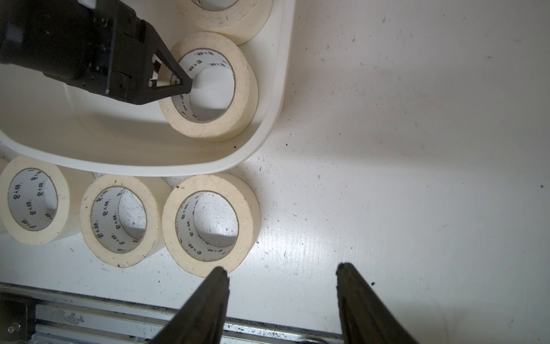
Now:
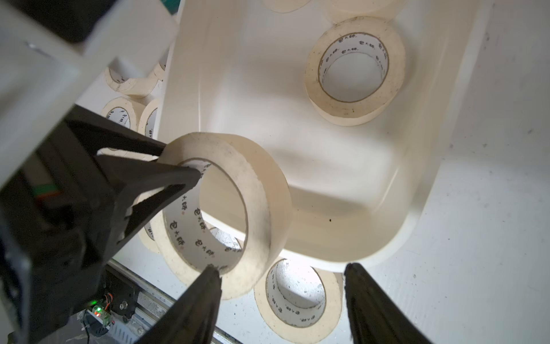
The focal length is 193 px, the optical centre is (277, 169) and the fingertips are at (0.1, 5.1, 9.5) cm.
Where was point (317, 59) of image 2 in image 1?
out of view
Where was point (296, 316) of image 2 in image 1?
[218, 253]
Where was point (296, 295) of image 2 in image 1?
[218, 236]
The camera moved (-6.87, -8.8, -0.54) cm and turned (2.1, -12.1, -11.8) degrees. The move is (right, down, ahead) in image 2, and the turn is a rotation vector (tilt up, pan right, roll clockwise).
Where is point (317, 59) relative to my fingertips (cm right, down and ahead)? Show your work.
In image 1: out of view, so can't triangulate
Estimated depth ≈ 25.2 cm
Right of the camera ≈ 5.2 cm
Down from the camera ≈ -13.3 cm
Offset = (right, down, depth) - fingertips = (5.2, -13.3, 25.2) - (0.1, 5.1, 9.5) = (5.1, -18.4, 15.7) cm
Would closing now pinch that exact spot? no
